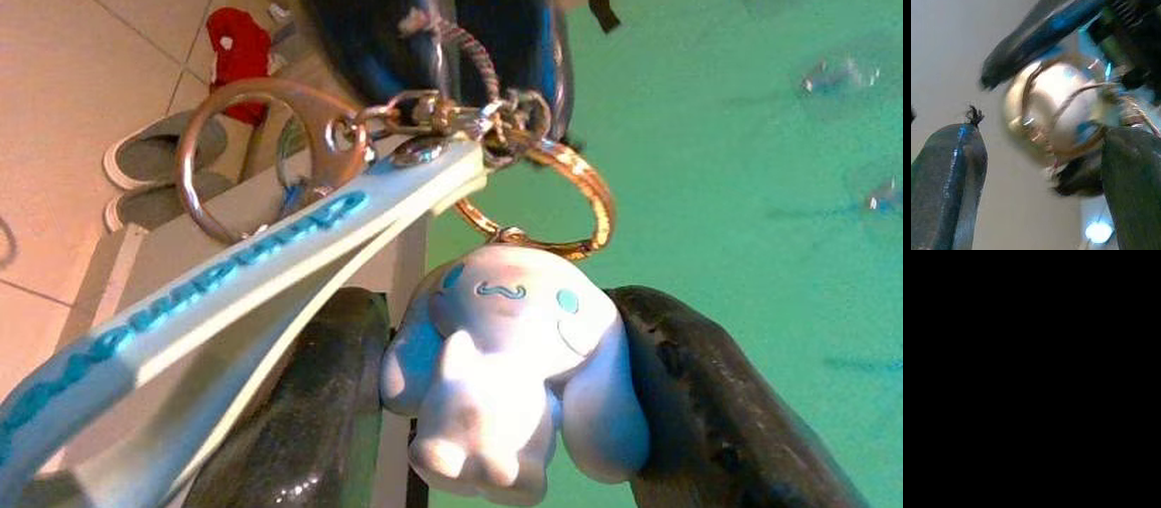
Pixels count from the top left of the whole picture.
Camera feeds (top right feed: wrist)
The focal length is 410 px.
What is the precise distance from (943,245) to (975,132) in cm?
3.6

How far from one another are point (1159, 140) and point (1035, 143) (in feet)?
0.161

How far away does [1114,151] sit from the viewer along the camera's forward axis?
9.4 centimetres

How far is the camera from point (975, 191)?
8.5 cm

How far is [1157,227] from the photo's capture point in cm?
7.0

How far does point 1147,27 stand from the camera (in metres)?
0.164

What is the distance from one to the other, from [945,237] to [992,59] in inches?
3.24

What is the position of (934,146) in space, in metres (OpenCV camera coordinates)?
(-0.020, 0.004, 0.080)

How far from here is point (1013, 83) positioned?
0.133m

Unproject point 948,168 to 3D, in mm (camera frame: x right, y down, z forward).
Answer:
(-16, 8, 73)

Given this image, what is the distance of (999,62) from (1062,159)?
37mm

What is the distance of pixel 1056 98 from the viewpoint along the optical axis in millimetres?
130

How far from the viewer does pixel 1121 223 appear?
8.8cm

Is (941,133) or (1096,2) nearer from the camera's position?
(941,133)

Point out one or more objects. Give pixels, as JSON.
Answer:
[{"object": "rings", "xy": [1050, 116]}]

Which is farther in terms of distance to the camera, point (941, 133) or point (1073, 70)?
point (1073, 70)

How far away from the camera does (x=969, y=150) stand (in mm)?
83

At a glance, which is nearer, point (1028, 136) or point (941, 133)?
point (941, 133)
